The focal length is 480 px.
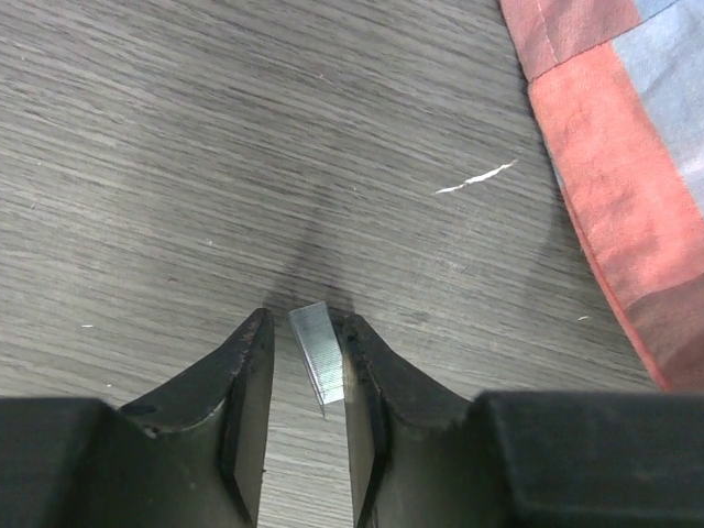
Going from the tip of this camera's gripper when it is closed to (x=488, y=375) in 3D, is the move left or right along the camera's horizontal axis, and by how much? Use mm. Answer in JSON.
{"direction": "right", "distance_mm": 61}

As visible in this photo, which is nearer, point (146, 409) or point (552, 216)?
point (146, 409)

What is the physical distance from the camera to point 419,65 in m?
0.13

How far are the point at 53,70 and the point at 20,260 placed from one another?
56mm

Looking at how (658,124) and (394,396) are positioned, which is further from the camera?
(658,124)

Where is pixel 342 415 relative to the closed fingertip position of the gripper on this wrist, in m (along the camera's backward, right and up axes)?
(-0.015, 0.012, -0.033)

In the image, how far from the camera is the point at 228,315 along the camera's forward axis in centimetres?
14.7

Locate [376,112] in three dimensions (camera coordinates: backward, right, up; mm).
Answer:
(-134, 7, 42)

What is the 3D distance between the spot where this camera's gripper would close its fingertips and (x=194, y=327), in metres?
0.04

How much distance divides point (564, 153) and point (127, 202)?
125 mm

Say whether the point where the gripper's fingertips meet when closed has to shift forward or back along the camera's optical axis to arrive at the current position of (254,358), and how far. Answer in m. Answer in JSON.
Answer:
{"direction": "back", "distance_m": 0.048}

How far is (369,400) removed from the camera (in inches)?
3.20

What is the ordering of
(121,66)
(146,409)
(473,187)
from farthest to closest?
(473,187), (121,66), (146,409)

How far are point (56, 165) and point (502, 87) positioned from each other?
0.416ft

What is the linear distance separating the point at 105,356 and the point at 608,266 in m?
0.15

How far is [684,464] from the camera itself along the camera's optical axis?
33 millimetres

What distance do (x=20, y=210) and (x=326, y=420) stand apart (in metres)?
0.12

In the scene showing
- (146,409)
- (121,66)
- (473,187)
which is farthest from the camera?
(473,187)

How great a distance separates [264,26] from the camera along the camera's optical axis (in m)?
0.12

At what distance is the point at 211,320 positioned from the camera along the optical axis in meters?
0.15

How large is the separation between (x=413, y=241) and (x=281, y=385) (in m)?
0.06

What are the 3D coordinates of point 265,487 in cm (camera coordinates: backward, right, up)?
(-16.8, -3.1, -8.1)

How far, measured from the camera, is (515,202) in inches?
5.77

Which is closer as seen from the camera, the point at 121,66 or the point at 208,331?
the point at 121,66

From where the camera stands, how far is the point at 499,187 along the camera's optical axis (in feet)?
0.47

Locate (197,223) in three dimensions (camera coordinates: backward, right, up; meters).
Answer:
(-0.137, -0.046, 0.012)

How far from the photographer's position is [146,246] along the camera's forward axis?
0.14 meters
